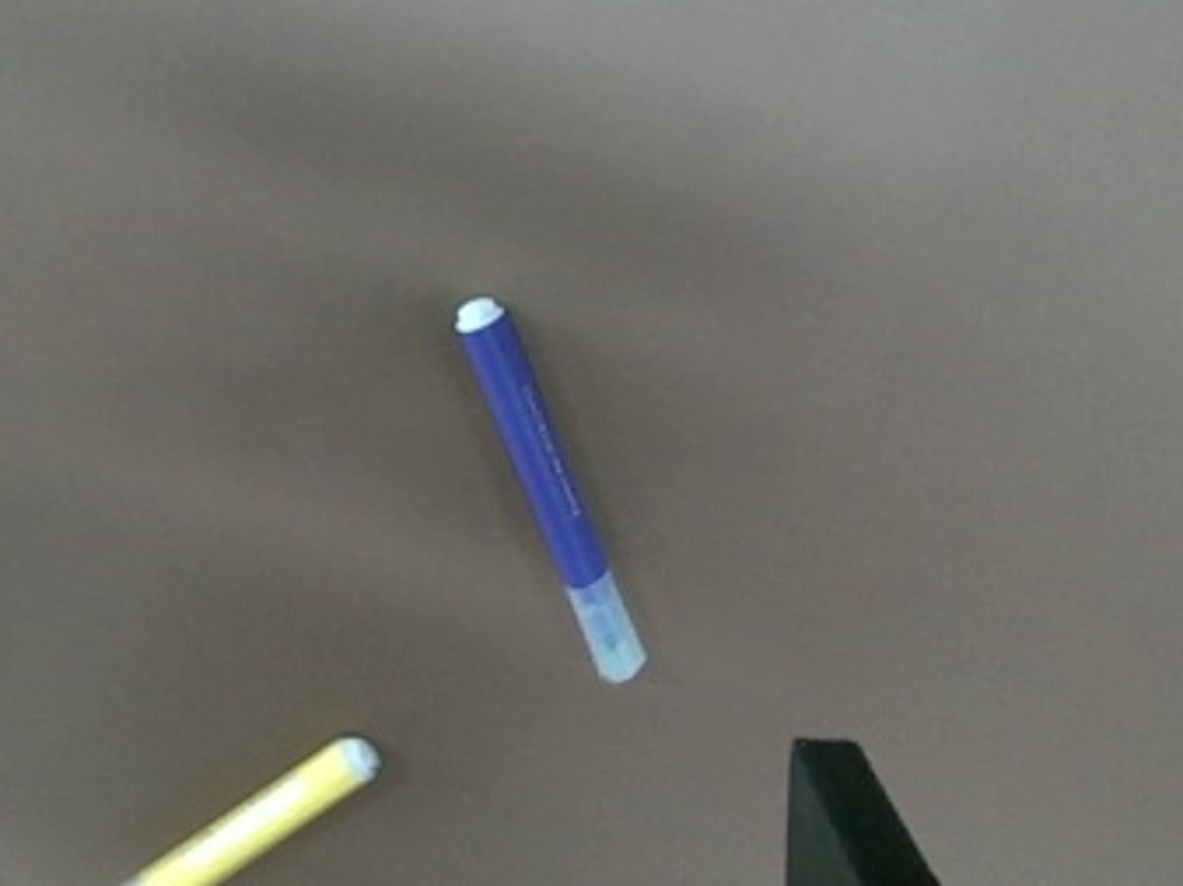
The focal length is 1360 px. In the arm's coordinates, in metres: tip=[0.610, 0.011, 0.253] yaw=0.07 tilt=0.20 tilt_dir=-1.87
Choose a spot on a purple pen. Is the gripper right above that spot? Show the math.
Purple pen: at (484, 327)
Going straight down, the gripper lands at: (503, 231)
Gap right in the image ≈ -0.006 m
Gap up in the image ≈ -0.028 m
Image right, in the arm's axes = (cos(yaw), sin(yaw)) = (cos(0.07), sin(0.07)) = (0.998, 0.070)
Image up, in the arm's axes = (-sin(yaw), cos(yaw)) = (-0.070, 0.998)
Move = gap right * image right + gap up * image up = -0.006 * (0.998, 0.070) + (-0.028) * (-0.070, 0.998) = (-0.004, -0.028) m
Target = tip + move = (0.610, 0.011) + (-0.004, -0.028) = (0.606, -0.017) m
Length of the move = sqrt((-0.004)^2 + (-0.028)^2) = 0.028 m
Lined up (within 0.02 m)? 0.028 >= 0.02, so no
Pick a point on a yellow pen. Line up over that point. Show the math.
Yellow pen: at (344, 765)
Going straight down, the gripper lands at: (503, 231)
Gap right in the image ≈ -0.055 m
Gap up in the image ≈ -0.182 m
Image right, in the arm's axes = (cos(yaw), sin(yaw)) = (cos(0.07), sin(0.07)) = (0.998, 0.070)
Image up, in the arm's axes = (-sin(yaw), cos(yaw)) = (-0.070, 0.998)
Move = gap right * image right + gap up * image up = -0.055 * (0.998, 0.070) + (-0.182) * (-0.070, 0.998) = (-0.042, -0.185) m
Target = tip + move = (0.610, 0.011) + (-0.042, -0.185) = (0.568, -0.174) m
Length of the move = sqrt((-0.042)^2 + (-0.185)^2) = 0.190 m
Lined up to begin with (within 0.02 m)? 0.190 >= 0.02, so no
